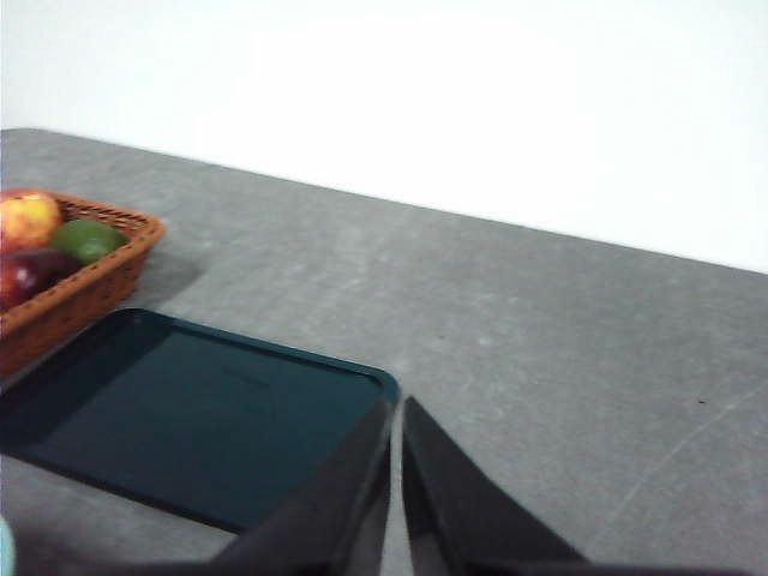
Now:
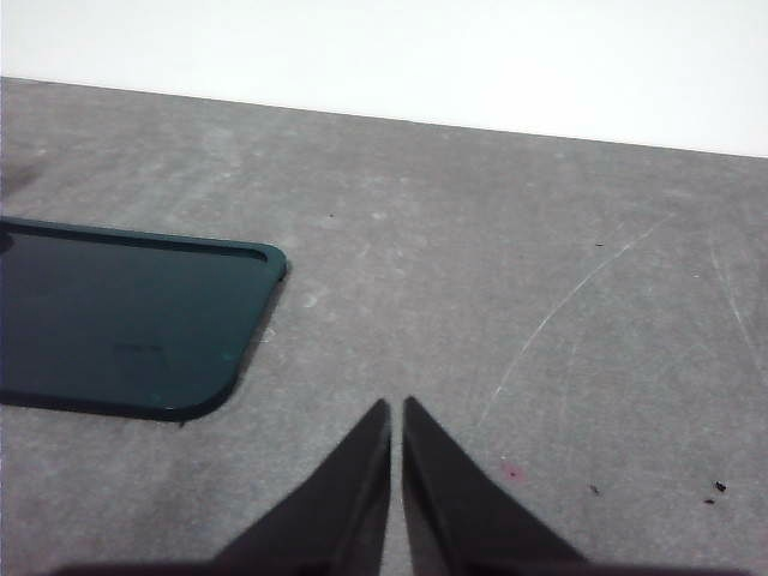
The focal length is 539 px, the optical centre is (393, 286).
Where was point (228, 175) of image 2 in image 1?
[356, 283]
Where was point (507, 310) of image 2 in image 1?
[597, 472]
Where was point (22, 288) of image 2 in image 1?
[189, 394]
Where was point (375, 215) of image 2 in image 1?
[481, 340]
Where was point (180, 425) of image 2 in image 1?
hidden
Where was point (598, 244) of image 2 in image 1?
[700, 400]
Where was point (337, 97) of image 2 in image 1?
[458, 199]
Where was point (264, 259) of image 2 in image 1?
[379, 386]
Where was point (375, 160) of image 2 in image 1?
[486, 273]
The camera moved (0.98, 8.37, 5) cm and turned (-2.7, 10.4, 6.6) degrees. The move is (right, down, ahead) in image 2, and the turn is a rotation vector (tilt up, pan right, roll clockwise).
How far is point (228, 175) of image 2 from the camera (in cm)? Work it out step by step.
In image 1: (356, 283)
Lens distortion: small
Without the rotation = (356, 283) rotated by (2.7, -10.4, -6.6) degrees = (254, 267)
Disparity in y = 267 - 175 = 92 px
Pixels from centre = 267 - 286 = -19 px
Depth = (focal length * move down - pixels from centre * move ahead) / disparity = (539 * 8.37 - (-19) * 5) / 92 = (4511.43 - (-95)) / 92 = 4606.43 / 92 = 50.1 cm
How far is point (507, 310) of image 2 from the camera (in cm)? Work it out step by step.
In image 1: (597, 472)
Lens distortion: small
Without the rotation = (597, 472) rotated by (2.7, -10.4, -6.6) degrees = (506, 418)
Disparity in y = 418 - 310 = 108 px
Pixels from centre = 418 - 286 = 132 px
Depth = (focal length * move down - pixels from centre * move ahead) / disparity = (539 * 8.37 - 132 * 5) / 108 = (4511.43 - 660) / 108 = 3851.43 / 108 = 35.7 cm
